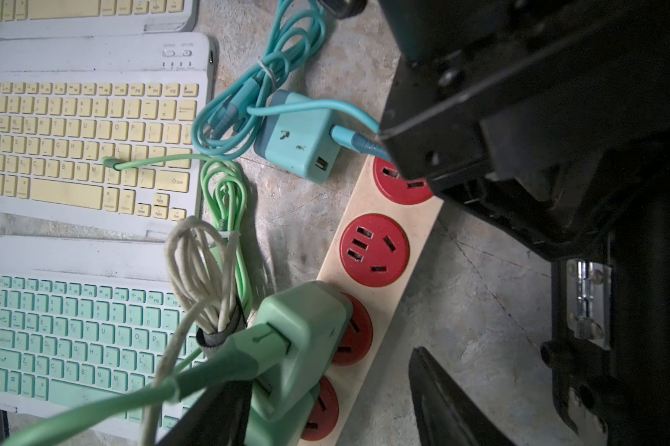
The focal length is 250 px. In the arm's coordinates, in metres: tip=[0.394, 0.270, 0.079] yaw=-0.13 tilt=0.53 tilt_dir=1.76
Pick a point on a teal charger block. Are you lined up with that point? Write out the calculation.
Teal charger block: pixel (294, 143)
Where the gripper would land: (332, 345)
Offset right in the picture ≈ -0.026 m
Offset up in the picture ≈ 0.093 m
Picture right, in the arm's axes = (cos(yaw), sin(yaw)) = (cos(-0.13), sin(-0.13)) = (0.992, -0.130)
Picture up, in the arm's axes = (-sin(yaw), cos(yaw)) = (0.130, 0.992)
Move = offset right * picture right + offset up * picture up = -0.026 * (0.992, -0.130) + 0.093 * (0.130, 0.992) = (-0.014, 0.096) m
Goal = tip + move = (0.394, 0.270) + (-0.014, 0.096) = (0.380, 0.366) m
Length of the move = sqrt((-0.014)^2 + 0.096^2) = 0.097 m
Lined up (within 0.02 m)? 0.097 >= 0.02, so no
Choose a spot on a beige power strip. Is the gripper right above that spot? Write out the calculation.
Beige power strip: pixel (416, 217)
Where the gripper would land: (332, 345)
Offset right in the picture ≈ 0.039 m
Offset up in the picture ≈ 0.054 m
Picture right, in the arm's axes = (cos(yaw), sin(yaw)) = (cos(-0.13), sin(-0.13)) = (0.992, -0.130)
Picture up, in the arm's axes = (-sin(yaw), cos(yaw)) = (0.130, 0.992)
Move = offset right * picture right + offset up * picture up = 0.039 * (0.992, -0.130) + 0.054 * (0.130, 0.992) = (0.046, 0.048) m
Goal = tip + move = (0.394, 0.270) + (0.046, 0.048) = (0.440, 0.318) m
Length of the move = sqrt(0.046^2 + 0.048^2) = 0.066 m
Lined up (within 0.02 m)? 0.066 >= 0.02, so no
